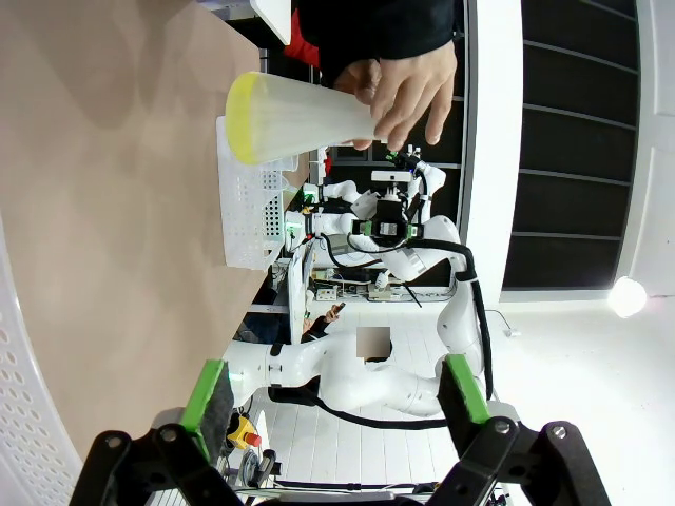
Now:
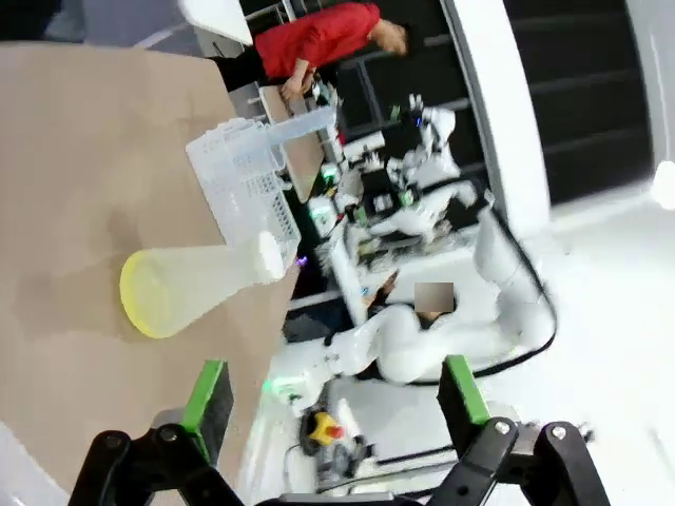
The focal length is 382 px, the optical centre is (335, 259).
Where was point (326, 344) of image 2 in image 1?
[272, 351]
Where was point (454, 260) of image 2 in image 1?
[400, 313]
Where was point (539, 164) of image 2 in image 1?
[505, 245]
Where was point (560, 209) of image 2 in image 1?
[511, 293]
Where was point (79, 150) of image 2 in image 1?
[133, 79]
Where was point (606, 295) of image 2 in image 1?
[535, 384]
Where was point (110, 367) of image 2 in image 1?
[95, 305]
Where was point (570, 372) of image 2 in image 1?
hidden
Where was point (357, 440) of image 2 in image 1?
[266, 453]
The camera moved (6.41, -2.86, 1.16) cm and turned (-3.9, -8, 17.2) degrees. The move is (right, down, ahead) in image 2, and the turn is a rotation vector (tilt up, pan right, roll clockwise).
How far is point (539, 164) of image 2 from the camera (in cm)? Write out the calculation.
In image 1: (505, 245)
Lens distortion: too large to triangulate
Depth by eye ≈ 419.1 cm
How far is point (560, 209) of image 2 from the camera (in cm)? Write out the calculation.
In image 1: (511, 293)
Lens distortion: too large to triangulate
Depth by eye ≈ 453.3 cm
